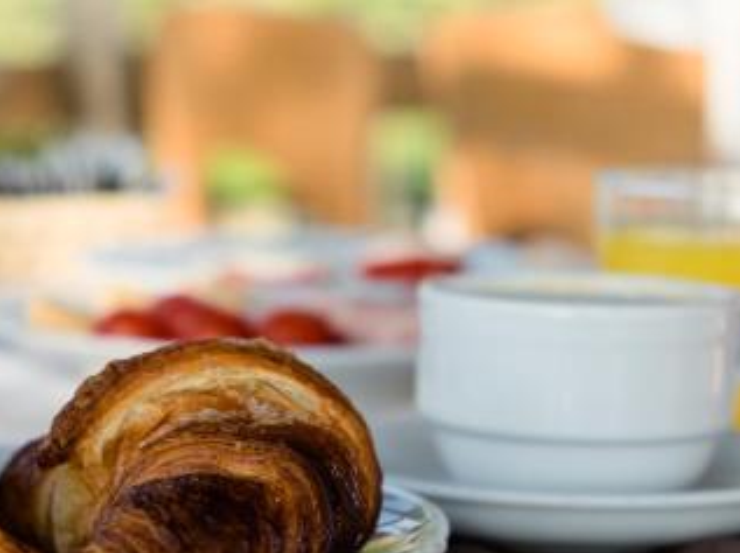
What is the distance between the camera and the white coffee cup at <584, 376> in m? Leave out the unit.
1.051
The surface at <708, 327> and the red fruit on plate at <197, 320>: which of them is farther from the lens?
red fruit on plate at <197, 320>
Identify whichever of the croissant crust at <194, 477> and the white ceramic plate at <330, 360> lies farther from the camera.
white ceramic plate
